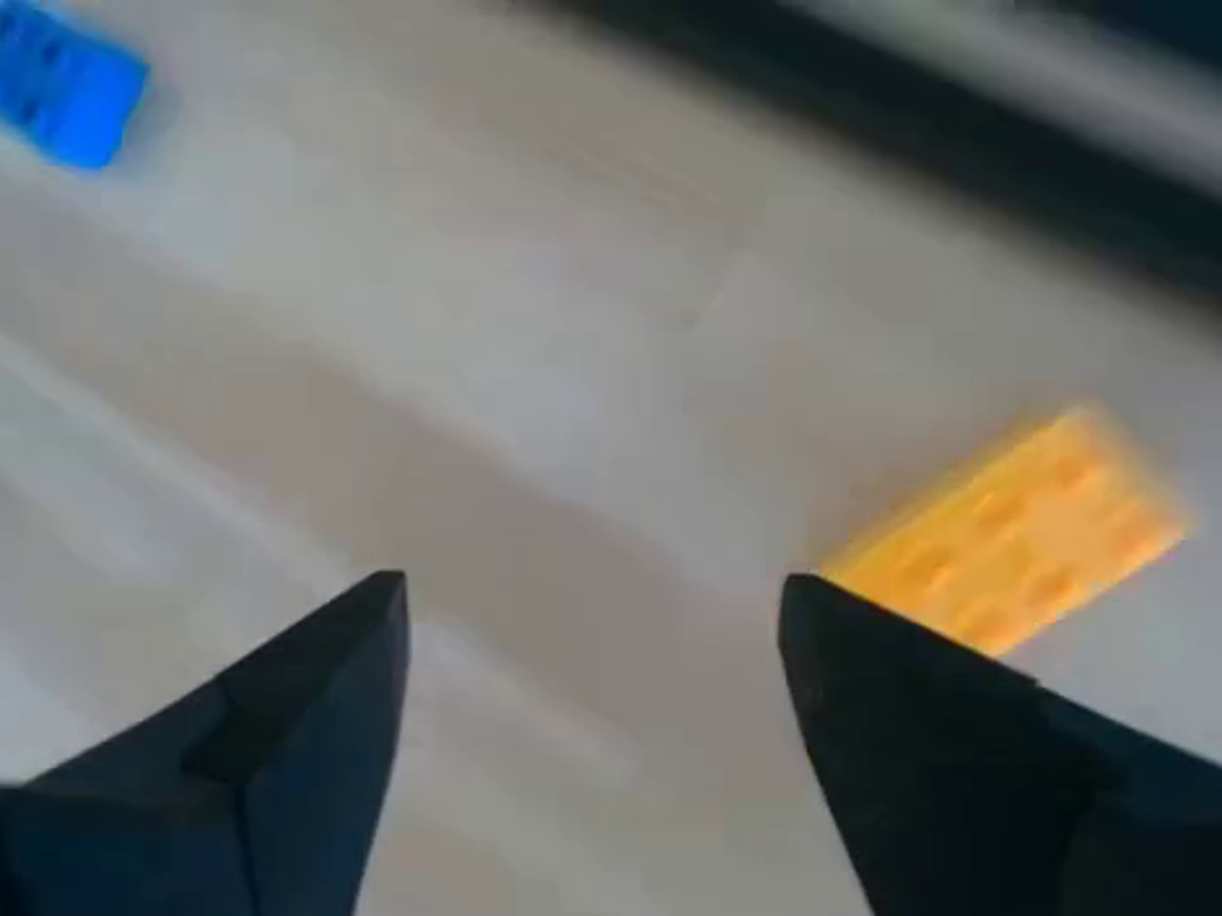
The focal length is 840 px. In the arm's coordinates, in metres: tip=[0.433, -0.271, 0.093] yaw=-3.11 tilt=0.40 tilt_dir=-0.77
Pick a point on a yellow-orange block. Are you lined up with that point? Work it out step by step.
Yellow-orange block: at (1013, 538)
Going straight down, the gripper lands at: (670, 512)
Error right in the picture ≈ 0.073 m
Error up in the picture ≈ -0.002 m
Picture right, in the arm's axes = (cos(yaw), sin(yaw)) = (cos(-3.11), sin(-3.11)) = (-1.000, -0.032)
Picture up, in the arm's axes = (-sin(yaw), cos(yaw)) = (0.032, -1.000)
Move = error right · picture right + error up · picture up = 0.073 · (-1.000, -0.032) + (-0.002) · (0.032, -1.000) = (-0.073, 0.000) m
New position = tip + move = (0.433, -0.271) + (-0.073, 0.000) = (0.360, -0.271) m
Length of the move = √((-0.073)² + 0.000²) = 0.073 m
Lined up (within 0.02 m)? 0.073 ≥ 0.02, so no
